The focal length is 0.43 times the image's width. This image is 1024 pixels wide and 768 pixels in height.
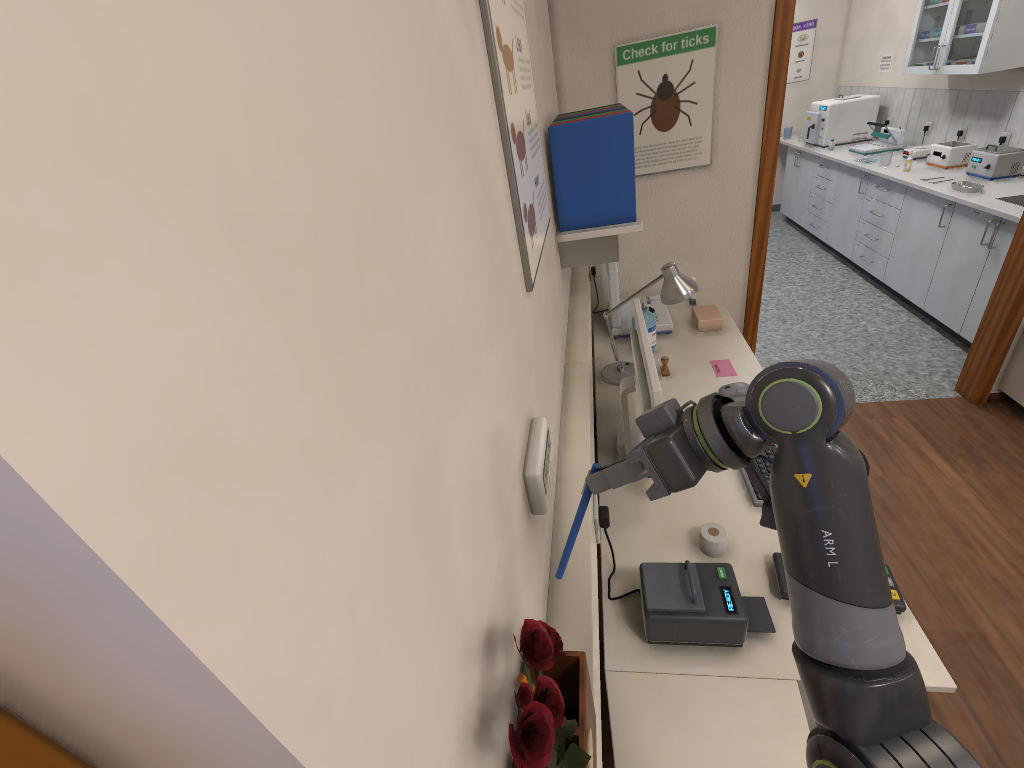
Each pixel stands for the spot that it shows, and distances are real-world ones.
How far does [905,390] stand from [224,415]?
3.668 metres

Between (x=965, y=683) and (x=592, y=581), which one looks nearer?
(x=592, y=581)

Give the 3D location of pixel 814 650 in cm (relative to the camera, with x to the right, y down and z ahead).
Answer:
(22.9, 20.2, 35.5)

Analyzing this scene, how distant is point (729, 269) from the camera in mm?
2441

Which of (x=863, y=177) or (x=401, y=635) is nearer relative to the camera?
(x=401, y=635)

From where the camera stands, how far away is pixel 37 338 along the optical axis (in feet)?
0.364

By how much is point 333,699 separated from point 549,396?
870 mm

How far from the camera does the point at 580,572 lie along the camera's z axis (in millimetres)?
852

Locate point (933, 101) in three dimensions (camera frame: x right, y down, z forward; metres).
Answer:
(3.570, -2.393, 3.962)

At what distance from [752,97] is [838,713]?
2.391 m

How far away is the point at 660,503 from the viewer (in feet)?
4.386

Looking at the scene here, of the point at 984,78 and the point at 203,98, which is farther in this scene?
the point at 984,78

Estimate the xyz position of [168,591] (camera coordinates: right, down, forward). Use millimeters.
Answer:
(-101, 61, 138)

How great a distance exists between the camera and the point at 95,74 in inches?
5.06

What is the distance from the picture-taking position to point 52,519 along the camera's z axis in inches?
4.48

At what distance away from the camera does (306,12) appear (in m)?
0.230

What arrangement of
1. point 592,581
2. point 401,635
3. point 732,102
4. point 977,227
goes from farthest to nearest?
1. point 977,227
2. point 732,102
3. point 592,581
4. point 401,635

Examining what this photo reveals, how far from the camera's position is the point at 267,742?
0.179 meters

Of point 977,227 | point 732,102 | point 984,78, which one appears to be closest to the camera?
point 732,102

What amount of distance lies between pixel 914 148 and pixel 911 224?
37.76 inches

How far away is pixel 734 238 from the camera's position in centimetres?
235.5

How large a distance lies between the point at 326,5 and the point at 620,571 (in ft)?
3.955

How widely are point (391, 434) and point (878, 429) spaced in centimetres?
316.3
